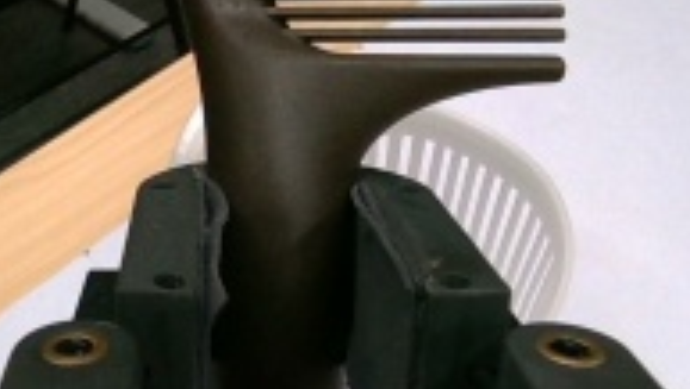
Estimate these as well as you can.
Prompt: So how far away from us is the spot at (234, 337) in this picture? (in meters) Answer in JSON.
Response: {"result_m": 0.099}

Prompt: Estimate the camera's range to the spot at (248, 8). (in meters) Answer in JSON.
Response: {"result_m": 0.102}

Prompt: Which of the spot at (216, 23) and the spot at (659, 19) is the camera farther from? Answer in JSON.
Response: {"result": "spot at (659, 19)"}

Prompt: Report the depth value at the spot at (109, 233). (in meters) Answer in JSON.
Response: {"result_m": 0.379}

